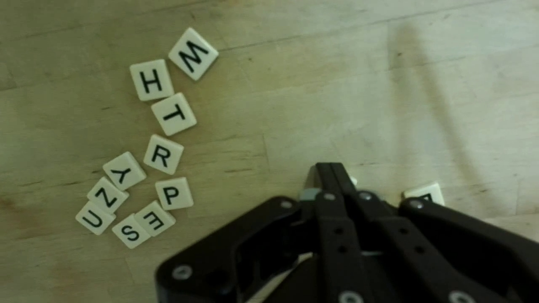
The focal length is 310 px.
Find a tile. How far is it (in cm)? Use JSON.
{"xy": [193, 55], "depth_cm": 15.4}
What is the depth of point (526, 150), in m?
0.163
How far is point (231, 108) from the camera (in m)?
0.167
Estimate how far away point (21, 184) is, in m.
0.193
